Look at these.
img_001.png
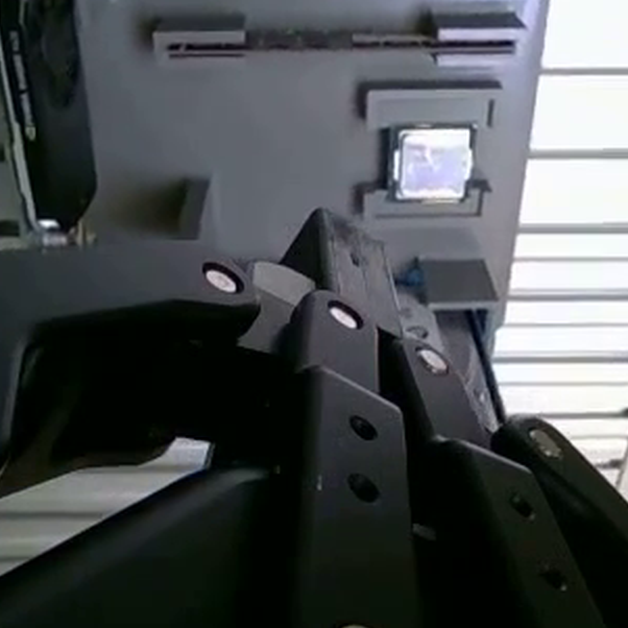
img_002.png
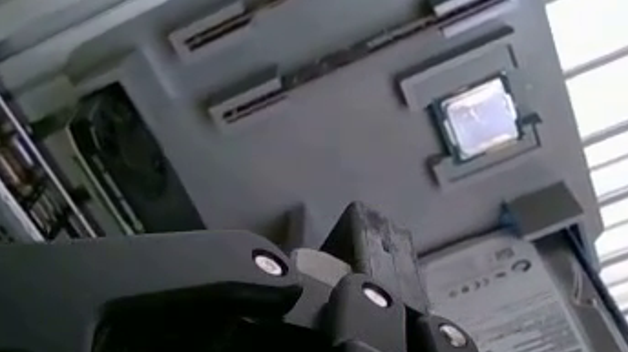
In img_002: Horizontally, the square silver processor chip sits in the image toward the right.
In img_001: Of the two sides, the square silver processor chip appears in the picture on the right.
